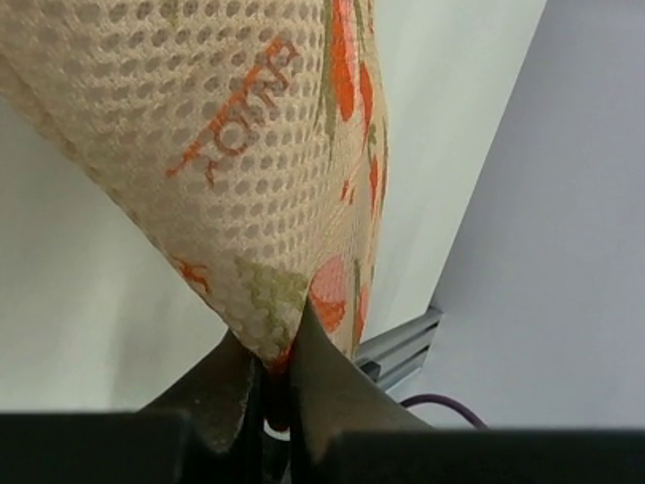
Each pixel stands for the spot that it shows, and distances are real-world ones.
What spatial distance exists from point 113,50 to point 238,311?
45mm

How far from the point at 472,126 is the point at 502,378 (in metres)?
0.304

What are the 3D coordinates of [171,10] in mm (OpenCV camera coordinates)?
(-19, -29, 76)

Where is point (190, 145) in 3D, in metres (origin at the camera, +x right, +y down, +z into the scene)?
(-0.018, -0.013, 0.086)

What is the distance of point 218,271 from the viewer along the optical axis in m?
0.096

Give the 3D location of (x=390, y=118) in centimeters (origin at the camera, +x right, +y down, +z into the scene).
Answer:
(3.9, -7.2, 36.7)

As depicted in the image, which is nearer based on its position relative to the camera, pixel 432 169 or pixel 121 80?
pixel 121 80

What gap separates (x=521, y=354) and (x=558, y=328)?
47mm

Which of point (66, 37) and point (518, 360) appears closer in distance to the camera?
point (66, 37)

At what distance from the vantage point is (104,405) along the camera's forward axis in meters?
0.231

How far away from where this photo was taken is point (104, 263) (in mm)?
200

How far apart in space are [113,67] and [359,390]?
54 mm

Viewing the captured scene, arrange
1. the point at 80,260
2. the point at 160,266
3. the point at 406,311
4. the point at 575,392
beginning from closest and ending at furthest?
the point at 80,260 → the point at 160,266 → the point at 406,311 → the point at 575,392

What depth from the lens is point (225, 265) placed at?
3.78 inches

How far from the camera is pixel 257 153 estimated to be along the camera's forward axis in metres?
0.091

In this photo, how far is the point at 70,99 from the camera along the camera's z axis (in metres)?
0.077

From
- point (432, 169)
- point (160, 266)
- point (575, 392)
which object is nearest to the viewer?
point (160, 266)

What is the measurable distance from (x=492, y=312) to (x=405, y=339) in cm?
13.7

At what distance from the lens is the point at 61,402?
0.681 feet

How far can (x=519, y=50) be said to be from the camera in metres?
0.577

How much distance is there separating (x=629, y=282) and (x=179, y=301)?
531 millimetres

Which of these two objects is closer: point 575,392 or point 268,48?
point 268,48

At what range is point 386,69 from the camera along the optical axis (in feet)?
1.099
